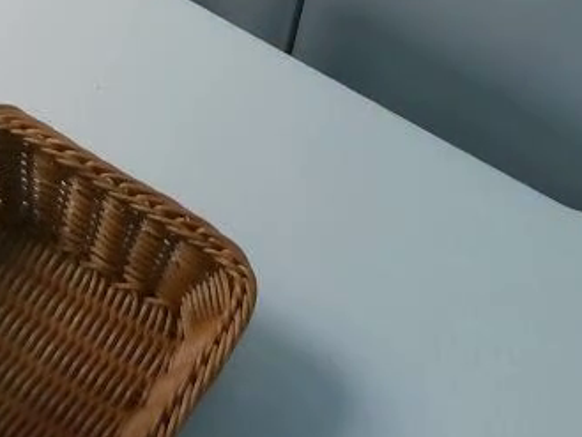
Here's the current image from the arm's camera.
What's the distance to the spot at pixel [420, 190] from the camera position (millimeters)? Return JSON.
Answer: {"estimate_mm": 680}
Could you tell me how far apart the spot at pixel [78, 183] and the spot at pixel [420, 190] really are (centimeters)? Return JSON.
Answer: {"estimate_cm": 22.1}
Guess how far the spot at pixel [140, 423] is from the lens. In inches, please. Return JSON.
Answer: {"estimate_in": 20.9}
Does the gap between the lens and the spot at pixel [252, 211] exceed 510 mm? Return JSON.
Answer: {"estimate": true}
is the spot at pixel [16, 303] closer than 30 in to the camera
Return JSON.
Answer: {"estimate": true}
